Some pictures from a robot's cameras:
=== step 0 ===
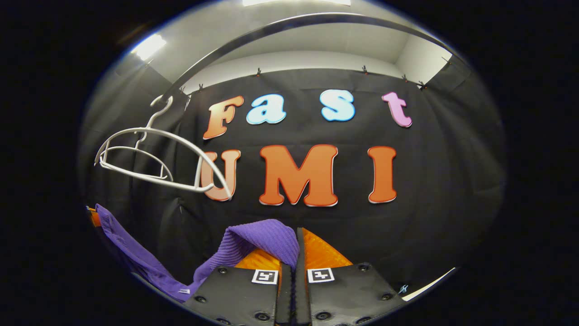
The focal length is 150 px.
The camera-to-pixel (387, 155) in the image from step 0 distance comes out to 65.3cm.
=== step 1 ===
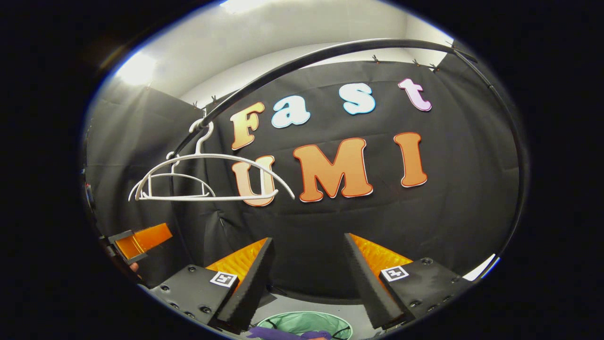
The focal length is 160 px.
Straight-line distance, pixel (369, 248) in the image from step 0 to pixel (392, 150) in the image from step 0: 61.2cm.
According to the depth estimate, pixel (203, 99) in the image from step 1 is 114.4cm from the camera.
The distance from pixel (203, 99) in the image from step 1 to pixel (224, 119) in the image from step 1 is 57.1cm.
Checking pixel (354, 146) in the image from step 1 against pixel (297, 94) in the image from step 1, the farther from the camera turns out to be pixel (297, 94) in the image from step 1.
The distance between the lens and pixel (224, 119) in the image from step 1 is 102.4cm.
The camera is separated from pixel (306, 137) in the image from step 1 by 82.9cm.
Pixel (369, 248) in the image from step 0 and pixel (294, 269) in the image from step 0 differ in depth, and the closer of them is pixel (294, 269) in the image from step 0.
